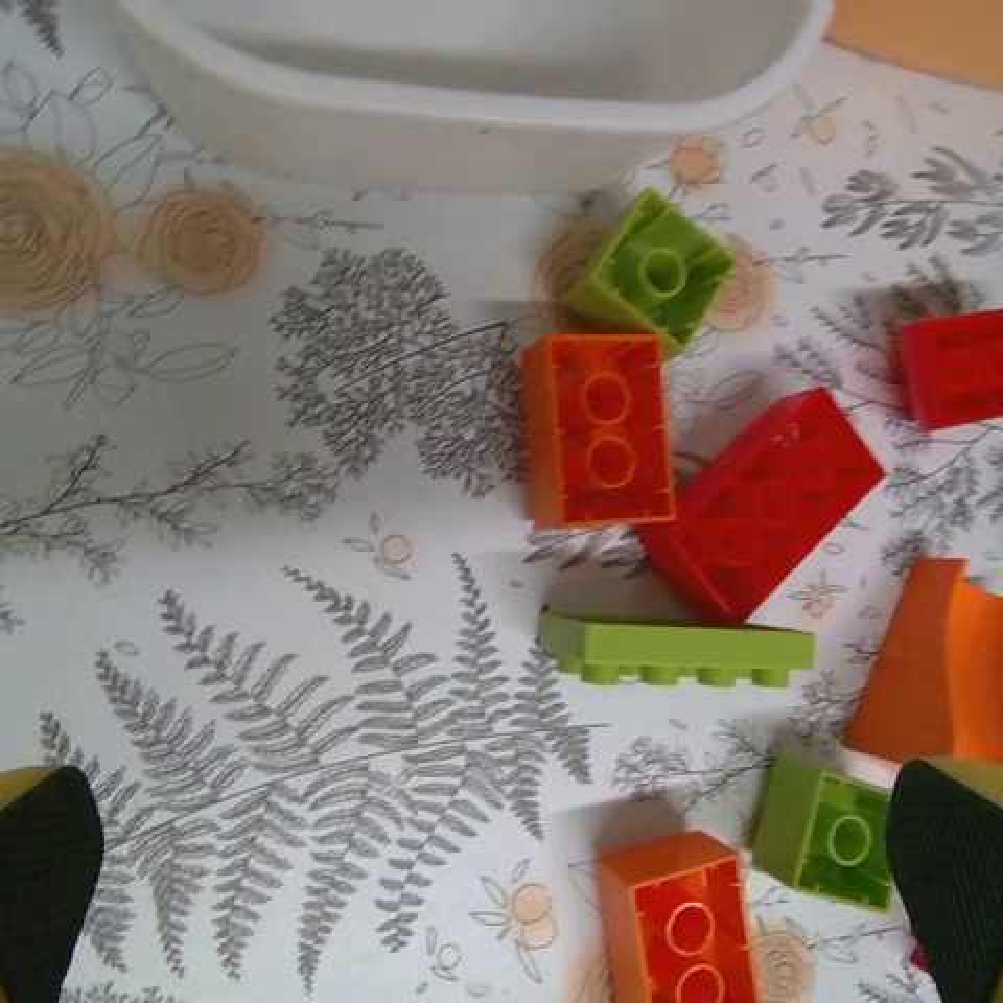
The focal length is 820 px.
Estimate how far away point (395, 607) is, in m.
0.208
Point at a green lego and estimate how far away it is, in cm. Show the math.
Pixel: (657, 276)
Edges: (622, 327), (694, 224)
Span in pixels = sqrt((694 - 622)^2 + (327 - 224)^2) = 126 px
Real span: about 3.4 cm
Depth = focal length * real span / span in pixels = 820 * 3.4 / 126 = 22.1 cm
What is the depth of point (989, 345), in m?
0.239
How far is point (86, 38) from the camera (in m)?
0.196
